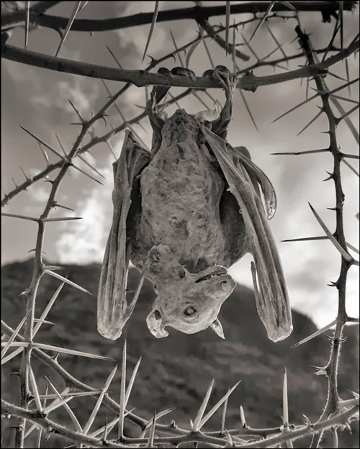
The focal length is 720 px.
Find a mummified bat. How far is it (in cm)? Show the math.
Location: (191, 224)
Endpoints: (182, 70), (193, 332)
Size in pixels = √((193 - 182)² + (332 - 70)²) = 262 px
True size ≈ 14.5 cm
Distance = focal length × true size / size in pixels = 720 × 14.5 / 262 = 39.8 cm
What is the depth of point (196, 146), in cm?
41.0
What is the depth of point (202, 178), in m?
0.40
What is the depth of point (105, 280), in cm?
40.8
